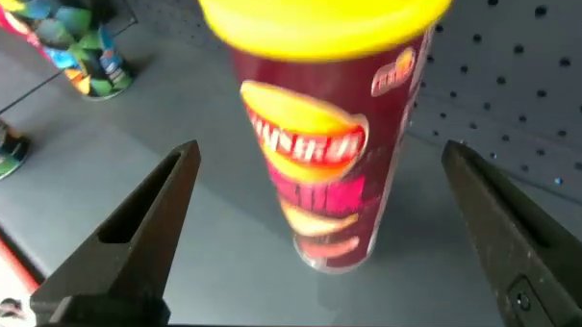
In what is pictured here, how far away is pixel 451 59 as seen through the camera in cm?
23.5

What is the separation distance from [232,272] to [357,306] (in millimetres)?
96

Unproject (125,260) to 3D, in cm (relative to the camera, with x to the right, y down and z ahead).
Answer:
(-3.8, 2.2, 7.3)

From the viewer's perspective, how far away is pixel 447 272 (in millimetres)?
229

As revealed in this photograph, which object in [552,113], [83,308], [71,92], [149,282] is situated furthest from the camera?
[71,92]

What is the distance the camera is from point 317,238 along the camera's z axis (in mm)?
177

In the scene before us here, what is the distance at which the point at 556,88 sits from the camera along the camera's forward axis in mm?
205

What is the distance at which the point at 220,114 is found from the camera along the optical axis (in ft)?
1.129

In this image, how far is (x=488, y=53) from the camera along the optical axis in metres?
0.217

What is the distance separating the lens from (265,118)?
99 millimetres

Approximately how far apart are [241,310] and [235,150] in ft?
0.483

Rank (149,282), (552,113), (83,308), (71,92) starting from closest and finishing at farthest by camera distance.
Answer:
(83,308) → (149,282) → (552,113) → (71,92)

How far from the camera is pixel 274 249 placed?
0.830ft

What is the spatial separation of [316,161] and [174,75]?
33.8cm

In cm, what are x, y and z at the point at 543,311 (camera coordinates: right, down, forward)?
(5.7, 3.3, 7.0)

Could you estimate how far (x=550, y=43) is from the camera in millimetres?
191

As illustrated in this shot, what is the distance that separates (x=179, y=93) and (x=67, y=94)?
142 millimetres

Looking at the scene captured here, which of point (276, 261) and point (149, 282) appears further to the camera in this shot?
point (276, 261)

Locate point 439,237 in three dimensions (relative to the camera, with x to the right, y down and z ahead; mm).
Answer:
(115, 57, 243)

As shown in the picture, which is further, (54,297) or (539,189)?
(539,189)

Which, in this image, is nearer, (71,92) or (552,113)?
(552,113)

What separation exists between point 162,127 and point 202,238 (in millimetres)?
144

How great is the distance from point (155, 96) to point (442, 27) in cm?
30.6
